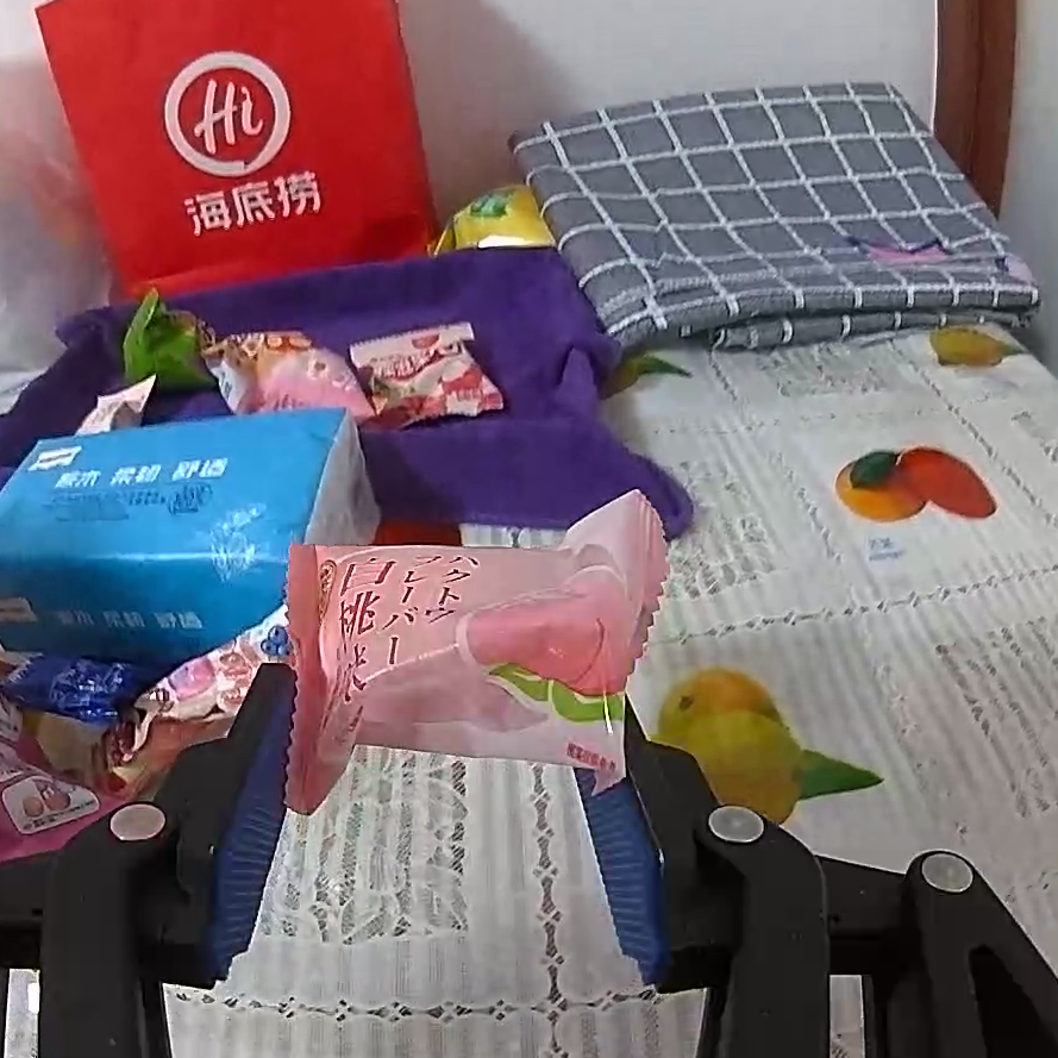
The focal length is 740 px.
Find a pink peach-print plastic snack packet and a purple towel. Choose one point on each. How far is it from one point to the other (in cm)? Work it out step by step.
Pink peach-print plastic snack packet: at (465, 651), depth ≈ 9.9 cm
Purple towel: at (538, 463), depth ≈ 28.9 cm
Difference across the image ≈ 4.9 cm
Depth difference = 28.9 - 9.9 = 19.0 cm
Total distance = √(difference across the image² + depth difference²) = √(4.9² + 19.0²) = 19.6 cm
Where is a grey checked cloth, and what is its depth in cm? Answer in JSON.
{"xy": [802, 211], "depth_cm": 43.2}
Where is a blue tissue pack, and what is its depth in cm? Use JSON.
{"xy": [127, 543], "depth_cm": 23.6}
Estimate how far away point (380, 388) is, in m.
0.370
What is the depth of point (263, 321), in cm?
47.9
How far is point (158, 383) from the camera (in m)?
0.421
